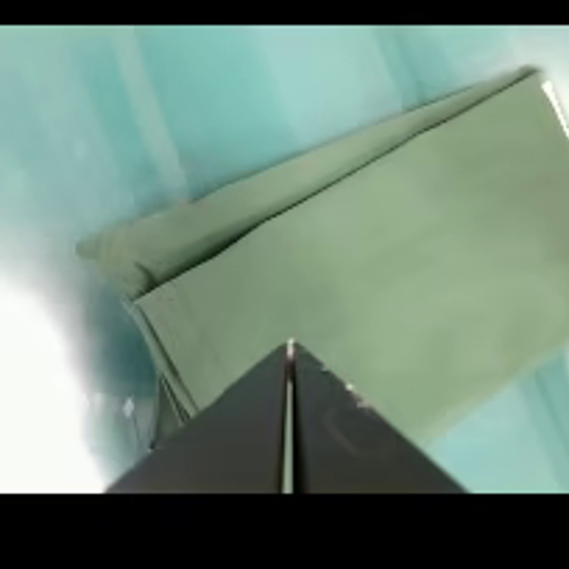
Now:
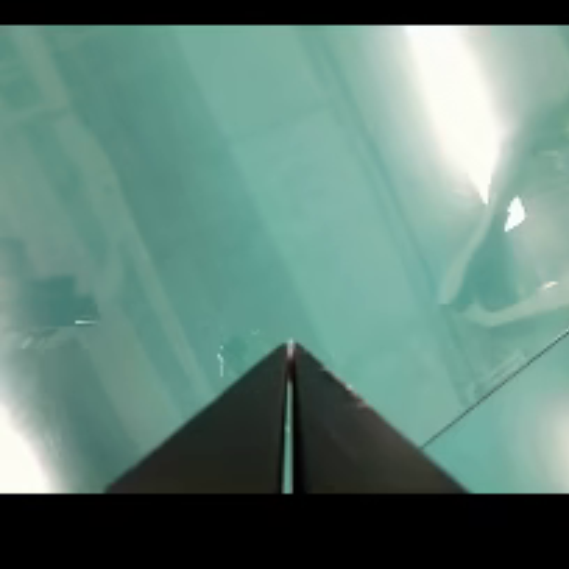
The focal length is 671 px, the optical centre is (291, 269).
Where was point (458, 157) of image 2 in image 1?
out of view
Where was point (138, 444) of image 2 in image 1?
out of view
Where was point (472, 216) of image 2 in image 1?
out of view
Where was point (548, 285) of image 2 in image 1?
out of view
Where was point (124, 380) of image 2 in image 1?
out of view
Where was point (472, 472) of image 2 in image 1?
out of view
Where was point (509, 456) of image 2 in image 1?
out of view
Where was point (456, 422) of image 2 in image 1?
out of view
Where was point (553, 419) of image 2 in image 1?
out of view
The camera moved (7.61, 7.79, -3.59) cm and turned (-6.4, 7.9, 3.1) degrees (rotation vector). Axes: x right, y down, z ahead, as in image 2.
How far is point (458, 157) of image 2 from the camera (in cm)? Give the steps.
Same point in image 1: out of view, so can't triangulate
Depth ≈ 58.8 cm
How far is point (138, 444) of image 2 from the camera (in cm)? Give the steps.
Same point in image 1: out of view, so can't triangulate
Depth ≈ 46.2 cm
